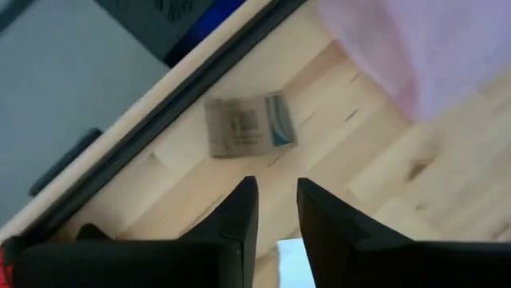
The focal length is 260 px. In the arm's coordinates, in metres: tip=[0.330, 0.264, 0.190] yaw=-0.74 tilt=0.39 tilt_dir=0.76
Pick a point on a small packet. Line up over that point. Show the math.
Small packet: pixel (248, 126)
Going straight down, the gripper lands at: (263, 170)
Error right in the picture ≈ -0.015 m
Error up in the picture ≈ 0.047 m
Picture right, in the arm's axes = (cos(yaw), sin(yaw)) = (cos(-0.74), sin(-0.74)) = (0.738, -0.674)
Picture up, in the arm's axes = (-sin(yaw), cos(yaw)) = (0.674, 0.738)
Move = error right × picture right + error up × picture up = -0.015 × (0.738, -0.674) + 0.047 × (0.674, 0.738) = (0.021, 0.045) m
Goal = tip + move = (0.330, 0.264) + (0.021, 0.045) = (0.351, 0.309) m
Length of the move = √(0.021² + 0.045²) = 0.050 m
Lined up already (within 0.02 m)? 0.050 ≥ 0.02, so no
